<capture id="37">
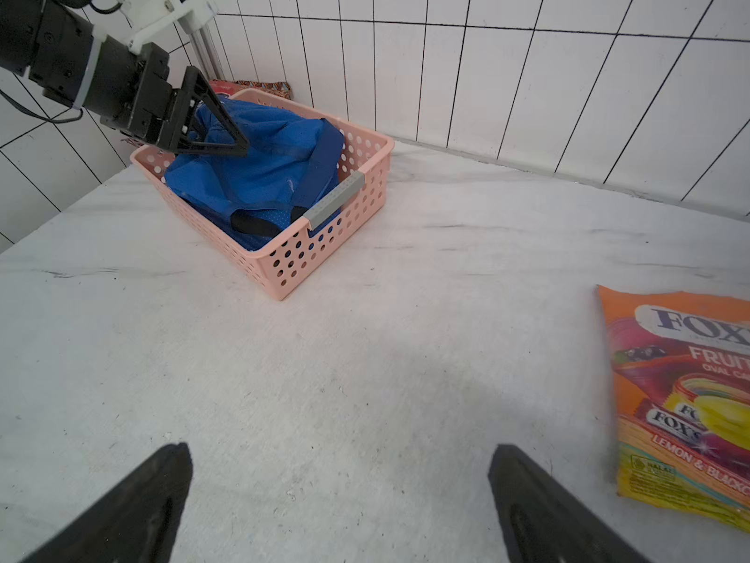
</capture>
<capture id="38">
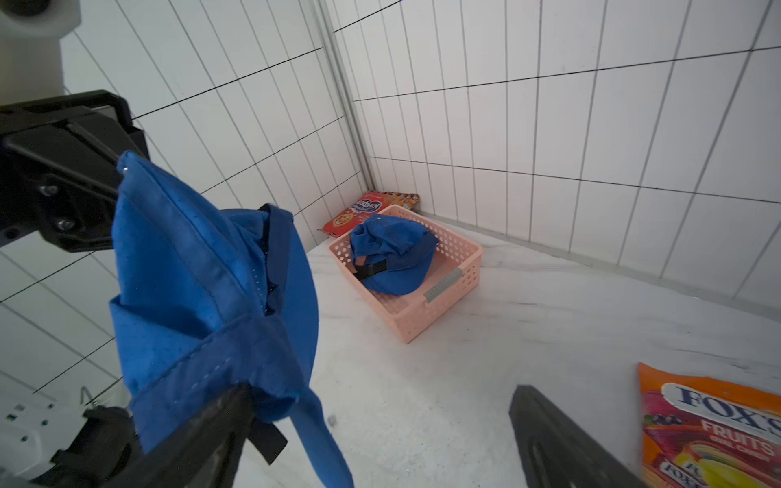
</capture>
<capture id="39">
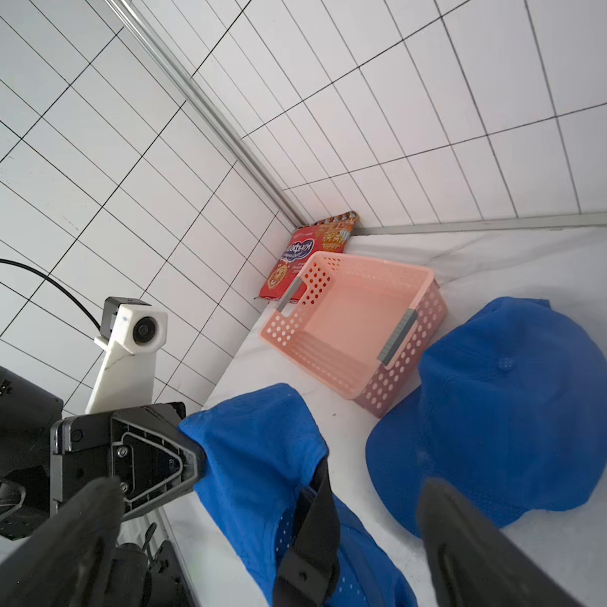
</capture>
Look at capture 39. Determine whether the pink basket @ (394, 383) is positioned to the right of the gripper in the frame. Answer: Yes
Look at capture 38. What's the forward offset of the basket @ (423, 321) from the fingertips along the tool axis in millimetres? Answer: 310 millimeters.
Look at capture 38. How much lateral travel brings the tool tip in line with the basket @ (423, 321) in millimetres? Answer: Roughly 73 millimeters right for the basket @ (423, 321).
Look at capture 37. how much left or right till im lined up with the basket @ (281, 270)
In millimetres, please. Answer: Should be 60 millimeters left.
